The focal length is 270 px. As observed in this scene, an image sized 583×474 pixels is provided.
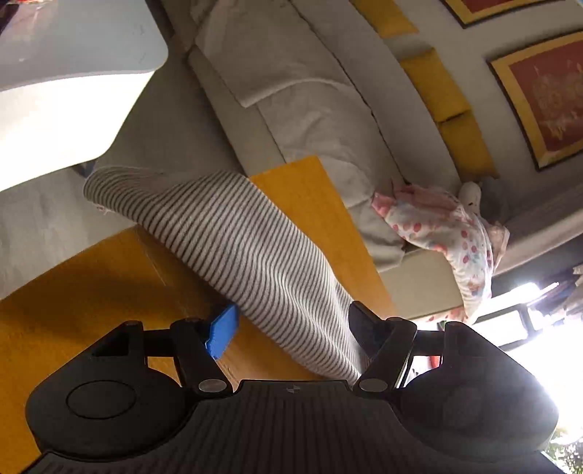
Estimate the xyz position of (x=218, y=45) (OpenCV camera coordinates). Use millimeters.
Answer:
(-255, -678, 736)

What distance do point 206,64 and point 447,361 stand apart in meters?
1.050

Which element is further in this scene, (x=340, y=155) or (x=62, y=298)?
(x=340, y=155)

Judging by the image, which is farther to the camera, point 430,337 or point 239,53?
point 239,53

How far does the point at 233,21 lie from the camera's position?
27.10 inches

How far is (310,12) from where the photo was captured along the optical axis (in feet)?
3.562

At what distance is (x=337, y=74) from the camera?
2.958 ft

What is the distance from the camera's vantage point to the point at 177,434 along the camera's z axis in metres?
0.042

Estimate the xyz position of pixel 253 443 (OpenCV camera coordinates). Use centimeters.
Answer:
(-0.8, 3.9, 4.2)

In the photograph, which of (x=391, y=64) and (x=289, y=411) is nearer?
(x=289, y=411)

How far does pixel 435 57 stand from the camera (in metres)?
1.052

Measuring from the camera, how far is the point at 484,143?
110.1 centimetres

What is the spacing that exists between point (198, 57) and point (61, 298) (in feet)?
3.354

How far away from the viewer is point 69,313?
9.2cm

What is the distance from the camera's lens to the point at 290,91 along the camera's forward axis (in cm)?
71.9

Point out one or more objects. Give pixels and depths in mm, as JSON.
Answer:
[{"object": "table", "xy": [91, 291], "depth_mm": 105}]

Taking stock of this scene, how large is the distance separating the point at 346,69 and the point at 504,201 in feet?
3.348

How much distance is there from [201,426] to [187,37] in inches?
46.33
